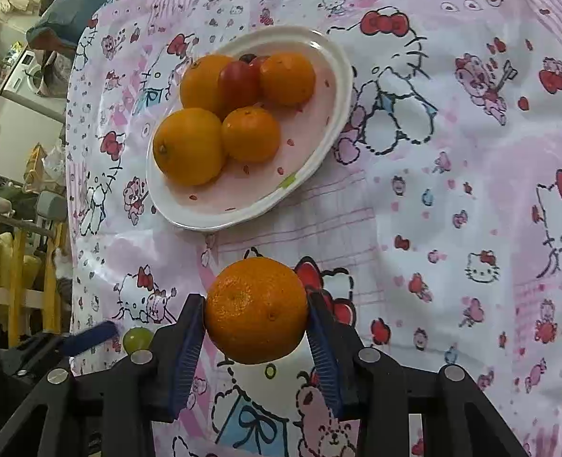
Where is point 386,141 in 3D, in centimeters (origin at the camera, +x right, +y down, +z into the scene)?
(6.5, -5.2, 16.5)

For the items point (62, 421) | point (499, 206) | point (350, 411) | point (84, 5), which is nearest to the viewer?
point (62, 421)

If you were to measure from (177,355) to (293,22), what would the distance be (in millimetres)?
286

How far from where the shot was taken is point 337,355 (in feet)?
0.265

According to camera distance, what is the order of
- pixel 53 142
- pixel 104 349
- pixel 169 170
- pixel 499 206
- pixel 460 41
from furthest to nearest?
pixel 53 142 > pixel 104 349 > pixel 169 170 > pixel 460 41 > pixel 499 206

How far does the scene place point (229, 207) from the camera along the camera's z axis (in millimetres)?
210

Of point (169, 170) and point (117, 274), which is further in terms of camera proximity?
point (117, 274)

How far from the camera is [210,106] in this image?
0.725ft

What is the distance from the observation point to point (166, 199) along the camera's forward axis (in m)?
0.231

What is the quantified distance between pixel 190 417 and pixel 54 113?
2.816m

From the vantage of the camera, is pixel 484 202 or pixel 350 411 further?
pixel 484 202

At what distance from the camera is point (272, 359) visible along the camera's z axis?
112mm

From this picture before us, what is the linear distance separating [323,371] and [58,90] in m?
0.970

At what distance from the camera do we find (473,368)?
0.334ft

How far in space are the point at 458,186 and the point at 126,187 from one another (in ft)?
0.997

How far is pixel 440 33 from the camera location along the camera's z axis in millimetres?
151

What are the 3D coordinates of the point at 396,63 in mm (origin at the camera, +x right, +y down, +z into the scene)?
(81, -111, 166)

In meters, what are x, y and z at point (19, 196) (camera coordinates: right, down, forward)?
(-1.924, -0.240, 1.522)

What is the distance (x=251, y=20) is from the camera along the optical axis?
257 millimetres

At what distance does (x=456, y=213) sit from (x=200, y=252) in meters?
0.184

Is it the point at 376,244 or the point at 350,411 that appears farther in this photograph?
the point at 376,244

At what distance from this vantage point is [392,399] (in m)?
0.060

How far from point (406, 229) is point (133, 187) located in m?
0.265
